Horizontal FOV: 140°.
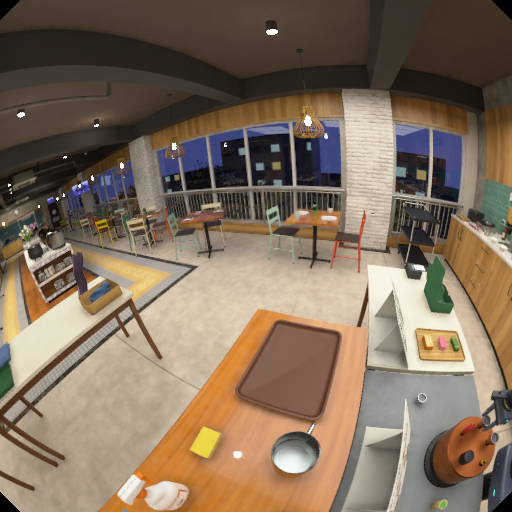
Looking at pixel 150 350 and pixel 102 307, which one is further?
pixel 150 350

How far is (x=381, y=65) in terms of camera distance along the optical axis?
139.7 centimetres

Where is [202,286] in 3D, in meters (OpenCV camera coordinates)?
(-0.765, 0.436, 2.911)

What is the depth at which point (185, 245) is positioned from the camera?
443.0 centimetres

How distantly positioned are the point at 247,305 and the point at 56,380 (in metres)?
2.560

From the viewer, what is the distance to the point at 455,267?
89.29 inches

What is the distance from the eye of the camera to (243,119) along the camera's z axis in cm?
362.3

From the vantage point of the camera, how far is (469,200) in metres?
2.367

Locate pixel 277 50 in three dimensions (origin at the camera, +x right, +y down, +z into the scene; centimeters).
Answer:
(30.0, -286.6, 191.0)

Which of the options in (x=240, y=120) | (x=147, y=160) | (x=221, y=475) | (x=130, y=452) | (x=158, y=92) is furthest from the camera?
(x=147, y=160)

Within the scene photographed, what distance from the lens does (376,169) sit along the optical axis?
285.9 centimetres

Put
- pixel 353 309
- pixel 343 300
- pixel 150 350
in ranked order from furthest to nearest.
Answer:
pixel 343 300, pixel 353 309, pixel 150 350

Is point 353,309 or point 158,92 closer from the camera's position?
point 353,309

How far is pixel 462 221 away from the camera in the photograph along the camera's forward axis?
2.095 m

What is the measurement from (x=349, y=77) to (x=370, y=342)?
3.700 meters

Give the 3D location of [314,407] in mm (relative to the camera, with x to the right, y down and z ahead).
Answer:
(196, 508, 556)

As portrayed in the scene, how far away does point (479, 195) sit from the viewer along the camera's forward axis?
210.0 centimetres

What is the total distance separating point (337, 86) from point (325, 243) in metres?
2.889

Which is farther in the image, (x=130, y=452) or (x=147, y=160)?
(x=147, y=160)

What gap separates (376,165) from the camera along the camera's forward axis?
2.835 meters

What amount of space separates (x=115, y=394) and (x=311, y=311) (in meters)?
2.222

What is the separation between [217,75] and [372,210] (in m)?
3.417

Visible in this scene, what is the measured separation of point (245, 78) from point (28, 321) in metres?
6.052
